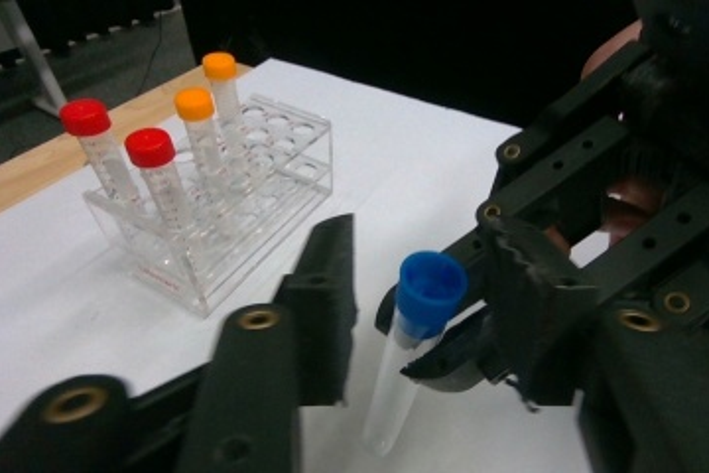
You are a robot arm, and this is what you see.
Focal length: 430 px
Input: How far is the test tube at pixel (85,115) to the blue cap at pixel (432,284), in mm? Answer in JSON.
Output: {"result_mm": 212}
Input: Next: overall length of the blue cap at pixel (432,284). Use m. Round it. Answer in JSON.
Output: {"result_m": 0.02}
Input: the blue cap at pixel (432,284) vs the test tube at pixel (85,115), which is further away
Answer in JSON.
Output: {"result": "test tube"}
